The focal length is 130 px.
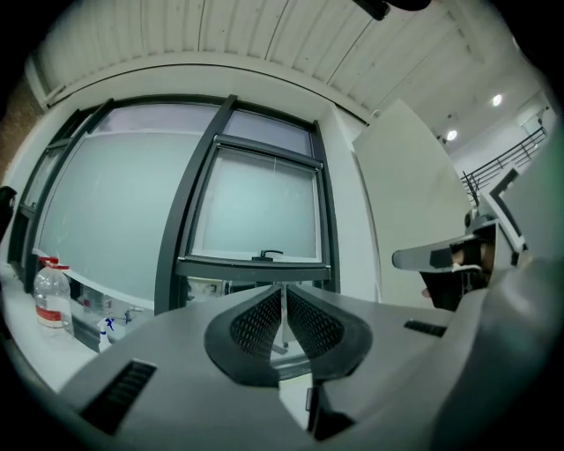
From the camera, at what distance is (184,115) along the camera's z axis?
83.2 centimetres

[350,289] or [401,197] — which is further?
[350,289]

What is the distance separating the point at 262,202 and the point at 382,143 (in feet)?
2.58

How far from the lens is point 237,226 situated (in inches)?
29.62

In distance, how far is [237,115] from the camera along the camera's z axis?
1065mm

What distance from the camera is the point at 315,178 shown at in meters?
1.04

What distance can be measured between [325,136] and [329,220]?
0.84m

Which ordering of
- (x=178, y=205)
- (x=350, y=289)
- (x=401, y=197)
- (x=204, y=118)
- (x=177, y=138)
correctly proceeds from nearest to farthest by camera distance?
(x=401, y=197), (x=178, y=205), (x=350, y=289), (x=177, y=138), (x=204, y=118)

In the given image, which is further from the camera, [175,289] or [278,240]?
[278,240]

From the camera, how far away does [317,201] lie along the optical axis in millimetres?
968

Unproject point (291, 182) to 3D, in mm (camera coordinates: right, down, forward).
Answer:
(66, -312, 981)

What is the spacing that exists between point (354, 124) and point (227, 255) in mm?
1738

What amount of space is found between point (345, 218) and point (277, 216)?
433mm

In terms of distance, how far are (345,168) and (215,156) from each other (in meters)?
0.89

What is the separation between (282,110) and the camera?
1.17 m

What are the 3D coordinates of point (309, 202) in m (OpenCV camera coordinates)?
(0.206, -0.165, 0.986)

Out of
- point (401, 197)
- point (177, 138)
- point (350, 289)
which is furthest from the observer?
point (177, 138)

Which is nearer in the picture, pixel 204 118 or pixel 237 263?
pixel 237 263

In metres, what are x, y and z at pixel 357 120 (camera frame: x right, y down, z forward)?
(0.916, -1.273, 1.256)

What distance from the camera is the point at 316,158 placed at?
113.9cm

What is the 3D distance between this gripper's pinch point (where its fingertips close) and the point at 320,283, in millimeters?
854

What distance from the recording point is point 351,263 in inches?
26.87

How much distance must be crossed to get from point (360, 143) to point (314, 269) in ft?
2.74

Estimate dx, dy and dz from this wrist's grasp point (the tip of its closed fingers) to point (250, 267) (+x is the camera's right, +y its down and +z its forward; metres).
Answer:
(-0.169, 0.168, 0.535)

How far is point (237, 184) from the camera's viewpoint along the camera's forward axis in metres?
0.83

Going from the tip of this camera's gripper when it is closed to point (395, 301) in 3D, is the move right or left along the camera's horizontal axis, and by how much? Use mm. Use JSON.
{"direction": "right", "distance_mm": 447}

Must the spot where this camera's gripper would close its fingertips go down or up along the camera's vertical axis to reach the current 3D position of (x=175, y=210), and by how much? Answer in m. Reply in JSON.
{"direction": "up", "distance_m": 0.116}
